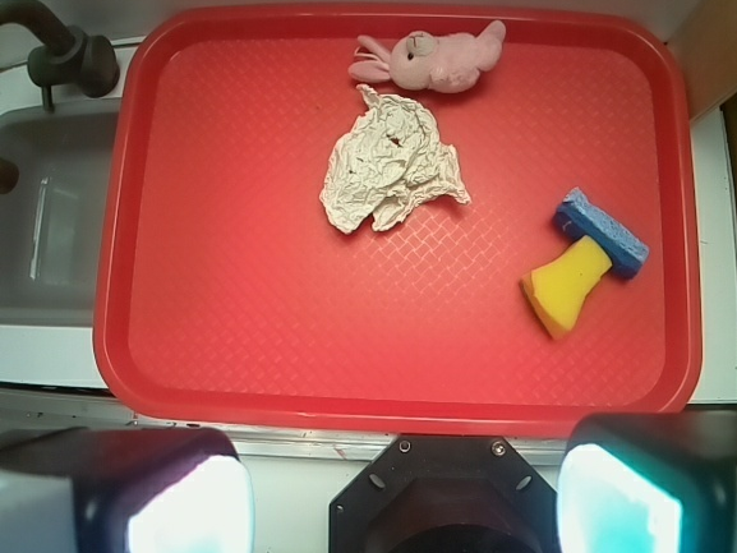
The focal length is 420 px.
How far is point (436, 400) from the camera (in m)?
0.28
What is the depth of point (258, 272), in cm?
28.9
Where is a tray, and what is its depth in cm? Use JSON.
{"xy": [256, 337], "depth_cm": 28.5}
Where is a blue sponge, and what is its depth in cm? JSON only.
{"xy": [602, 233], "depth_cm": 25.9}
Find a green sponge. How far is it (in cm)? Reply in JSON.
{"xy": [567, 286], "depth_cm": 25.7}
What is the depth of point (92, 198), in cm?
30.0
